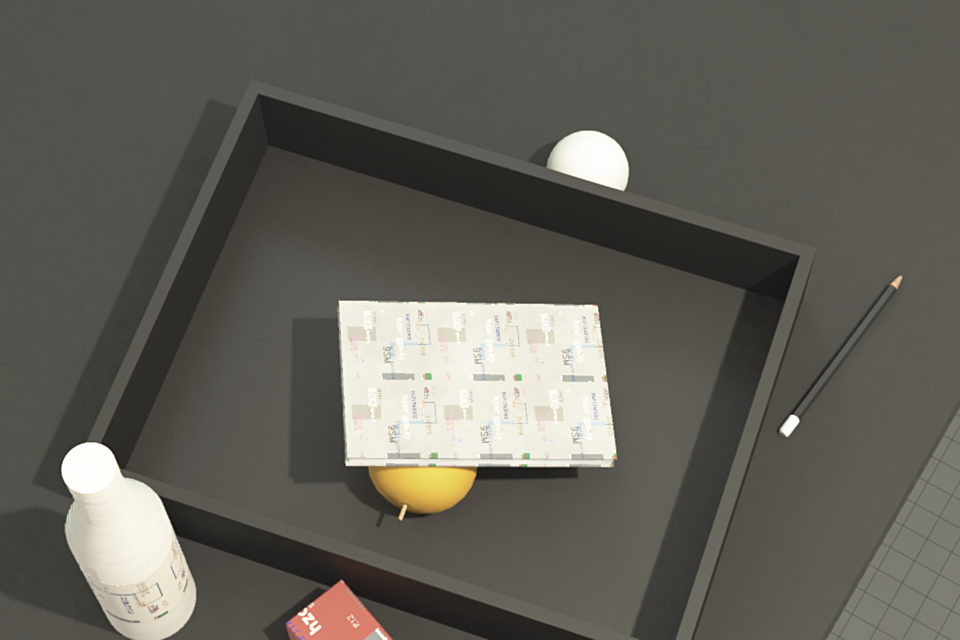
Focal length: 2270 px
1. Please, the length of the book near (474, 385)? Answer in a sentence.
The maximum extent of the book near (474, 385) is roughly 0.17 m.
